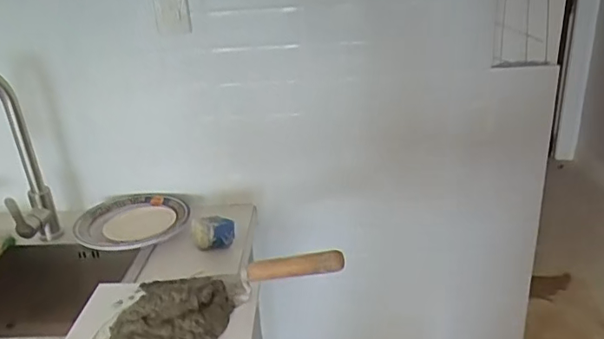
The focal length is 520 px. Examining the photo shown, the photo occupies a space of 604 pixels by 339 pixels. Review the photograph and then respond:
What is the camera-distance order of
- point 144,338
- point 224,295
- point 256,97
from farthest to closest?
1. point 256,97
2. point 224,295
3. point 144,338

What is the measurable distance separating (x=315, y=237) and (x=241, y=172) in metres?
0.28

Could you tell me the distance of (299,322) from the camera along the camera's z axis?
1.54 m

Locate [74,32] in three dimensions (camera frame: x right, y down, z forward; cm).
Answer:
(-54.9, -33.1, 124.9)

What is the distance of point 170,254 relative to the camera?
1098 millimetres

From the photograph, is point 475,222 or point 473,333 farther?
point 473,333

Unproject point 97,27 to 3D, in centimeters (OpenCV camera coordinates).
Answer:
(-48.3, -33.6, 122.4)

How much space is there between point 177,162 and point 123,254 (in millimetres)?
349

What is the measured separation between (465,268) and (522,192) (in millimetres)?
276

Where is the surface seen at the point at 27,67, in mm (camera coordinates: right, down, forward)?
(-607, -226, 1143)

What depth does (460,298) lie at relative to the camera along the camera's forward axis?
5.016 ft

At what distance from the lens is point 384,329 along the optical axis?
1560mm

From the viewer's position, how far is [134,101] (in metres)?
1.31

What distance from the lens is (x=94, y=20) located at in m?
1.22

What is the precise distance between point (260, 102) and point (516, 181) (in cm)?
67.5

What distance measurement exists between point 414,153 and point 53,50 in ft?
3.07

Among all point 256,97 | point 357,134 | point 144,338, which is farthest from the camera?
point 357,134

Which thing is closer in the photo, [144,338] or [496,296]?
[144,338]

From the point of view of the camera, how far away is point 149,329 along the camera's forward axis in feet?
2.63

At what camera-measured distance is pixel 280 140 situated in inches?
47.12

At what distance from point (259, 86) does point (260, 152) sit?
0.19 metres

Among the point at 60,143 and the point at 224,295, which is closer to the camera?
the point at 224,295

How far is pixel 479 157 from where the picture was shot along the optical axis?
3.999ft
